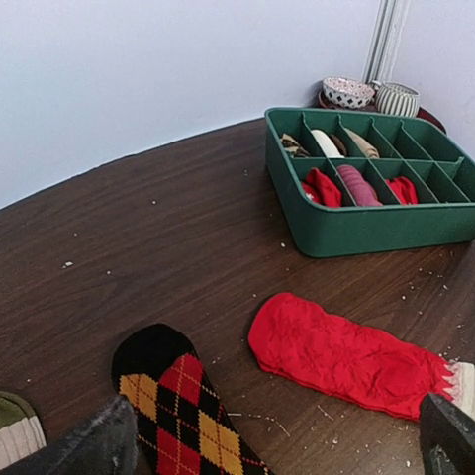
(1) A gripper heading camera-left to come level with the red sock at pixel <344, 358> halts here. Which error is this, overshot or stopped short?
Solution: overshot
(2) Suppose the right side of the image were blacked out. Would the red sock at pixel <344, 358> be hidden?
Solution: yes
